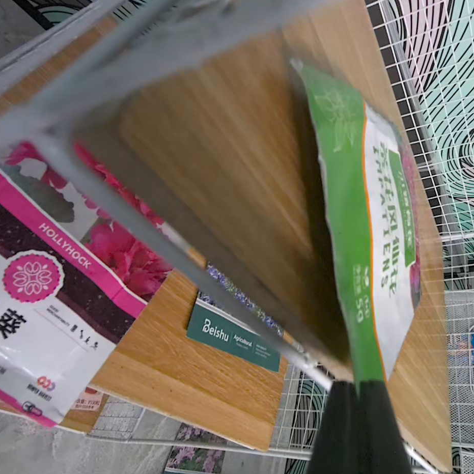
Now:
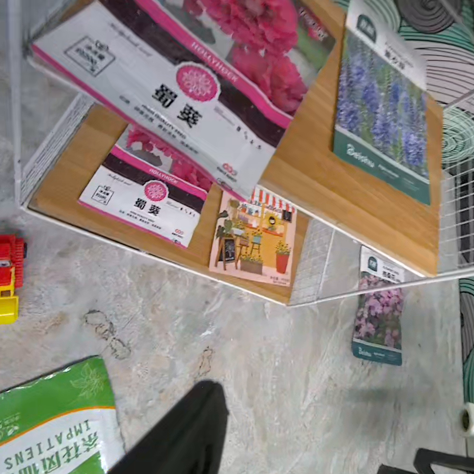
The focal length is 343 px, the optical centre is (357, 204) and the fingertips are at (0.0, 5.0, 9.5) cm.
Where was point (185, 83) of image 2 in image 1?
[14, 281]
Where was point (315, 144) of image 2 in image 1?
[168, 325]
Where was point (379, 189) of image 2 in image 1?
[228, 363]
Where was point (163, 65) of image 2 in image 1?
out of view
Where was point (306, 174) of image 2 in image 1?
[147, 364]
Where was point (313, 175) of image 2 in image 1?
[156, 364]
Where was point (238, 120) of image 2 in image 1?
[75, 317]
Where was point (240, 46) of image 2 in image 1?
[104, 221]
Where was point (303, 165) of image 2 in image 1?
[146, 353]
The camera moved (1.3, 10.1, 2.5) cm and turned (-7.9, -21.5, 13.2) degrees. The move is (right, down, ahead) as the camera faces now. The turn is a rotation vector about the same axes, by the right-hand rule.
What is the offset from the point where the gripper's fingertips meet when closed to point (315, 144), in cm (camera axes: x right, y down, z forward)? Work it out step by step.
Match in image 1: (168, 325)
Lens distortion: small, but non-square pixels can throw off triangulation
Depth by eye ≈ 25.2 cm
Right of the camera ≈ -3.1 cm
Down from the camera ≈ -4.1 cm
Offset = (right, down, depth) - fingertips = (-3.1, -4.1, 25.2) - (0.0, 5.0, 9.5) = (-3.1, -9.1, 15.7) cm
Between the fingers? no
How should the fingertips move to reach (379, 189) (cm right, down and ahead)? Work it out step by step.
Match in image 1: (228, 363)
Lens distortion: small, but non-square pixels can throw off triangulation
Depth by eye ≈ 28.3 cm
Right of the camera = (x - centre x) * depth / focal length = (379 - 357) * 28.3 / 343 = 1.8 cm
Down from the camera = (y - centre y) * depth / focal length = (189 - 204) * 28.3 / 343 = -1.2 cm
Offset = (right, down, depth) - fingertips = (1.8, -1.2, 28.3) - (0.0, 5.0, 9.5) = (1.8, -6.2, 18.8) cm
Between the fingers? no
